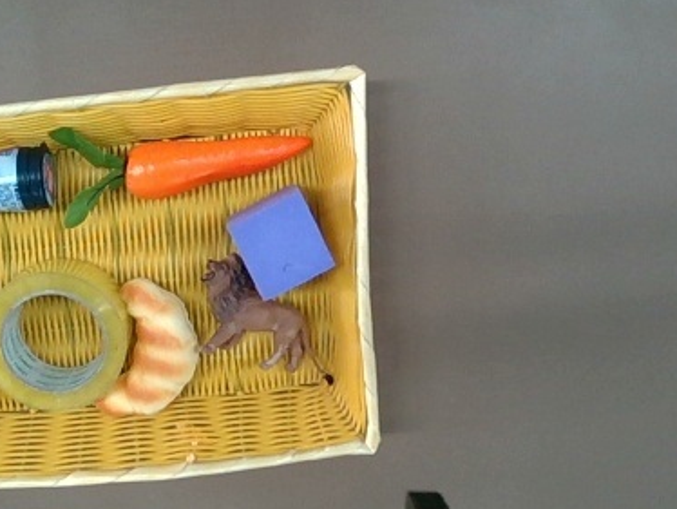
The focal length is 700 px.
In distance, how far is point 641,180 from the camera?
59.8 cm

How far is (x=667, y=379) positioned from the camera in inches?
25.07

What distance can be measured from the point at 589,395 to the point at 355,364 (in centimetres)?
22.3

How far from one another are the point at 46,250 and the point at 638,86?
0.491 m

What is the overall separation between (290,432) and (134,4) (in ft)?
1.159

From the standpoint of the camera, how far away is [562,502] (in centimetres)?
65.0

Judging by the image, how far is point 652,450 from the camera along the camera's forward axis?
649 mm

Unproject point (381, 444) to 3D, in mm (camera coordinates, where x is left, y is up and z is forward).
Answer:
(-35, -165, 617)

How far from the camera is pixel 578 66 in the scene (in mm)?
573

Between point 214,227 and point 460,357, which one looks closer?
point 214,227

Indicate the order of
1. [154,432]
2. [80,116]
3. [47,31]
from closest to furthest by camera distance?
[80,116]
[47,31]
[154,432]

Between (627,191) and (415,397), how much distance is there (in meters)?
0.242

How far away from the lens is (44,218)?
1.767 feet

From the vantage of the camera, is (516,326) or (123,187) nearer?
(123,187)

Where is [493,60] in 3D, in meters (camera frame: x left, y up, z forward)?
(-0.119, 0.151, 0.563)

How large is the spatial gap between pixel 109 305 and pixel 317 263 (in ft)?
0.530

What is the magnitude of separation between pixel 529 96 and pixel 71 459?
46.3 cm

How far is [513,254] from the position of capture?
1.959 feet

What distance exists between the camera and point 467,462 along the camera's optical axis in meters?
0.631

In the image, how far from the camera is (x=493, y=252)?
0.594 meters

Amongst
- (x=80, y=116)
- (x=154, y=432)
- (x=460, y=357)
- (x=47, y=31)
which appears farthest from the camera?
(x=460, y=357)

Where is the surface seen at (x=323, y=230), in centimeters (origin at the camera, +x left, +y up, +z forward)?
(1.3, 1.8, 55.2)
